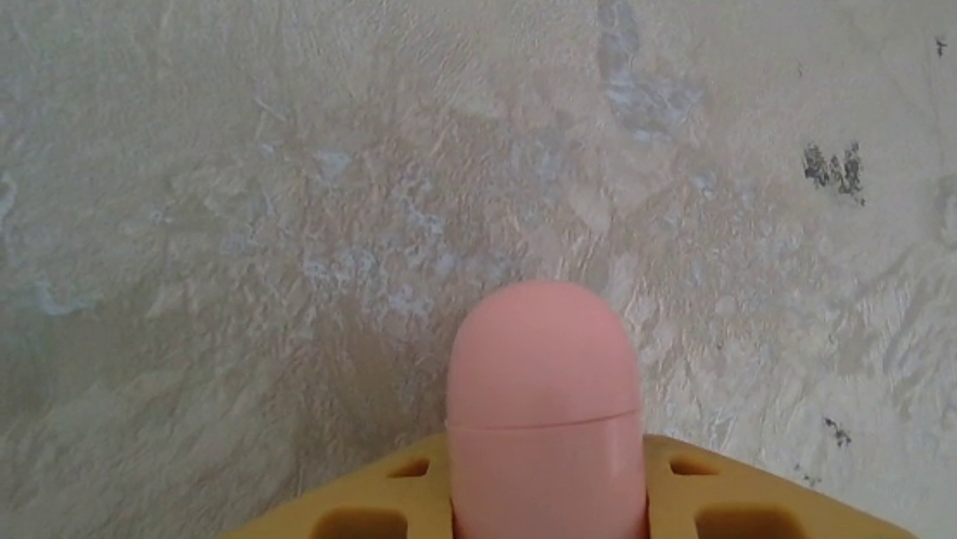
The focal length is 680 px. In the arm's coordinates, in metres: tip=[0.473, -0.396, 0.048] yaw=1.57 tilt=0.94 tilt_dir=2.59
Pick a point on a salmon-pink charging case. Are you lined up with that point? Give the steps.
Salmon-pink charging case: at (546, 458)
Spot straight below the gripper: (465, 468)
Error right in the picture ~ -0.017 m, ignoring height (the point only appears right of the landing spot because of the viewpoint)
Error up in the picture ~ 0.003 m
Picture right, in the arm's axes = (cos(yaw), sin(yaw)) = (cos(1.57), sin(1.57)) = (0.001, 1.000)
Picture up, in the arm's axes = (-sin(yaw), cos(yaw)) = (-1.000, 0.001)
Move = error right * picture right + error up * picture up = -0.017 * (0.001, 1.000) + 0.003 * (-1.000, 0.001) = (-0.003, -0.017) m
Target = tip + move = (0.473, -0.396) + (-0.003, -0.017) = (0.470, -0.413) m
Distance to move = sqrt((-0.003)**2 + (-0.017)**2) = 0.017 m
Lined up (within 0.02 m)? 0.017 < 0.02, so yes
